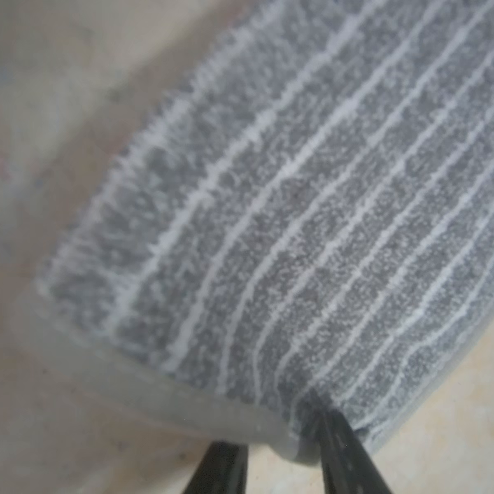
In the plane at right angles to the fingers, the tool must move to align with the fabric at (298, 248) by 7 mm to the right and 57 mm up.
